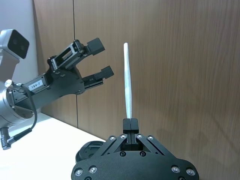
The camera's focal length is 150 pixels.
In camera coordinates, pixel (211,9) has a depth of 32.6 cm.
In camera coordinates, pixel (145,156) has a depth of 11.3 cm.
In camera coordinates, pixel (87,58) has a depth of 59.1 cm.
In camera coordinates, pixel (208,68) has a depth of 34.6 cm.
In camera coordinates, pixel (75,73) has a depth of 20.9 cm.
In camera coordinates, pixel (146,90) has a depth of 45.5 cm.
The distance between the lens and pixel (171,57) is 39.4 cm.
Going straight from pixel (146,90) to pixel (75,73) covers 28.7 cm.
